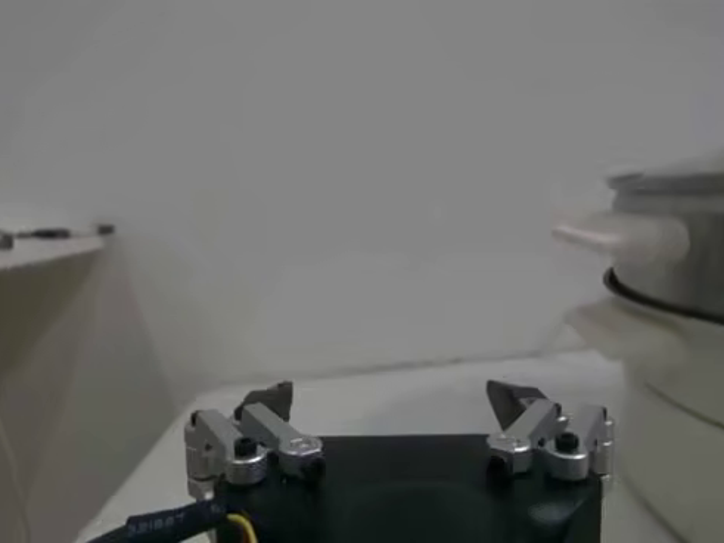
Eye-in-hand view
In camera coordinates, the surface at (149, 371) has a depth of 63.1 centimeters.
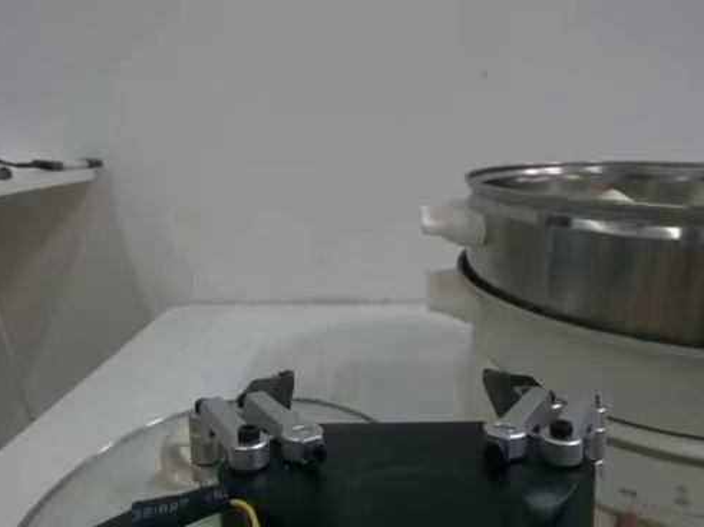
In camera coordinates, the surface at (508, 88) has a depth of 62.1 centimeters.
